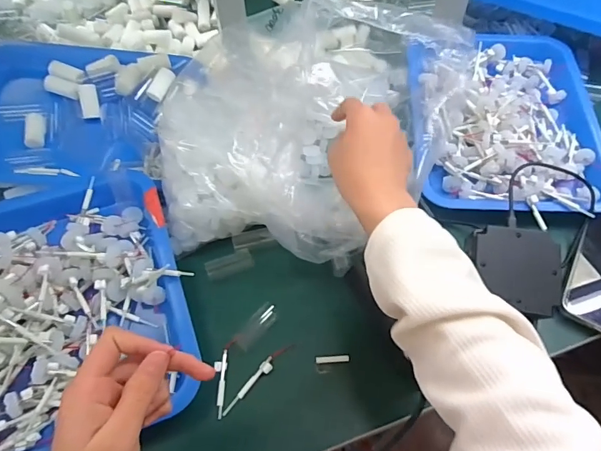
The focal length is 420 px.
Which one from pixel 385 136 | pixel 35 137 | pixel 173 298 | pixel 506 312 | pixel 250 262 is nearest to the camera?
pixel 506 312

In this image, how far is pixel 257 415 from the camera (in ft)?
1.243

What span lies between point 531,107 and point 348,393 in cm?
41.2

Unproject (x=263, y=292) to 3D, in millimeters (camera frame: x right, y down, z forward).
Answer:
(-37, 68, 429)

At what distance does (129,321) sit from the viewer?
412 millimetres

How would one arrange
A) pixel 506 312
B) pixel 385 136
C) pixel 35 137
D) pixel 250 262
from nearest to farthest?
pixel 506 312, pixel 385 136, pixel 250 262, pixel 35 137

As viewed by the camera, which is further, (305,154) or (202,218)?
(305,154)

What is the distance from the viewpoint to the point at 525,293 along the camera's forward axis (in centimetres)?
37.8

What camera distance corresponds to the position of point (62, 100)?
0.549 meters

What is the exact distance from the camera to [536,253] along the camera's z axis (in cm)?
38.8

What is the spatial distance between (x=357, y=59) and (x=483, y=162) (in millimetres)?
259

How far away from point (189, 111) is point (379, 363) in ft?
1.063

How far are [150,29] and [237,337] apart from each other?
0.529 metres

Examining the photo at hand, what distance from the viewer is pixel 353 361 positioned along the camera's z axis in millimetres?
395

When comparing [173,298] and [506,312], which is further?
[173,298]

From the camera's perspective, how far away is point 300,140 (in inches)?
20.15

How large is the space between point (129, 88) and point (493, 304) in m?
0.495

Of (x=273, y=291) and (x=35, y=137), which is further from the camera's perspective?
(x=35, y=137)

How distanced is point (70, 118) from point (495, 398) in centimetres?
54.5

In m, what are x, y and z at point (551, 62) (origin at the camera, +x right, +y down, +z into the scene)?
(0.343, -0.222, 0.576)

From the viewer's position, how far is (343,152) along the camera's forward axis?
1.183 feet

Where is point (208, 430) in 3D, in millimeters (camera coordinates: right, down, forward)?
(-79, 177, 366)

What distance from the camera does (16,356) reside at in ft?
1.206
